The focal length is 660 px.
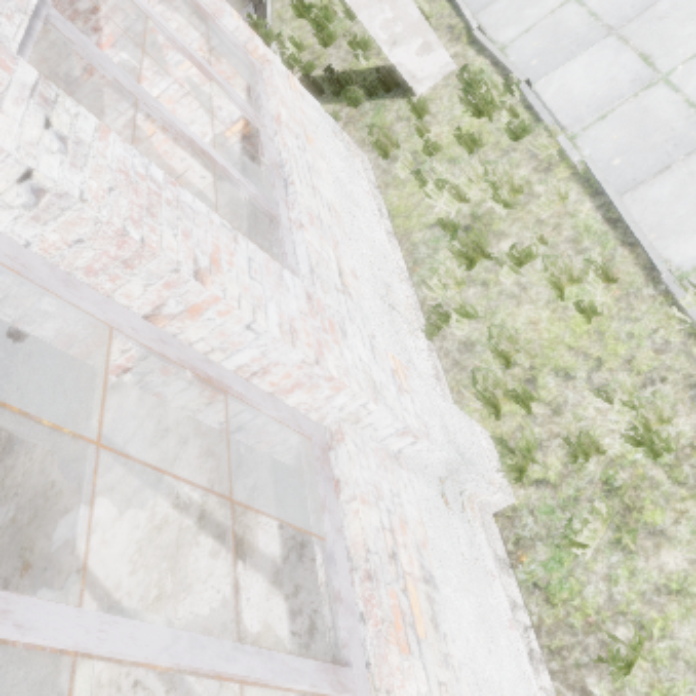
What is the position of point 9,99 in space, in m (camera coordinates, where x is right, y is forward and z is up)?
(-1.23, 2.33, 0.91)

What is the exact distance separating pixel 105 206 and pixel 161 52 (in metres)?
4.65

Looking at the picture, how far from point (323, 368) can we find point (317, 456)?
1.67 ft

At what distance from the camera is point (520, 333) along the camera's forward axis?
17.1 ft

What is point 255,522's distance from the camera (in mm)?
4764

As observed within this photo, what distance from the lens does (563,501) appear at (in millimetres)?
4747

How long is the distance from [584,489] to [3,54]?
4.28 meters

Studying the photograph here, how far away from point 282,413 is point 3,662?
4057mm

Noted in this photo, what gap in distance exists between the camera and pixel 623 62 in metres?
6.17

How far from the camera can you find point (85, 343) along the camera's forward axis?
9.70 feet

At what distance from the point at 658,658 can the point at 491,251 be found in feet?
11.4

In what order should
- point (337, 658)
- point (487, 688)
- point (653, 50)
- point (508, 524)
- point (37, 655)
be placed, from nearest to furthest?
point (337, 658) → point (487, 688) → point (508, 524) → point (37, 655) → point (653, 50)

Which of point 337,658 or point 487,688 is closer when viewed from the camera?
point 337,658

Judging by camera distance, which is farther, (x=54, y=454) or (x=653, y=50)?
(x=54, y=454)

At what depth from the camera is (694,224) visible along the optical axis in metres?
5.02

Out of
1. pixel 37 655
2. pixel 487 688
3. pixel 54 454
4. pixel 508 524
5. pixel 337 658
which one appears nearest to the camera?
pixel 337 658

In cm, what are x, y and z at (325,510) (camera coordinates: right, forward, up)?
(-11, 339, -79)

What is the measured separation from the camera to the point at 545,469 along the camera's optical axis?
4931mm

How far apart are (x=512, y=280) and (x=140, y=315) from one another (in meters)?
3.85

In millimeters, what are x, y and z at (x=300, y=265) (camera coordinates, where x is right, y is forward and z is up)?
(-330, 4614, 602)

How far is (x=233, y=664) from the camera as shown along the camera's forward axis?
2387 millimetres

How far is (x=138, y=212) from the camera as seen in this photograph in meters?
2.68

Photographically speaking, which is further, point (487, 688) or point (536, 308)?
point (536, 308)
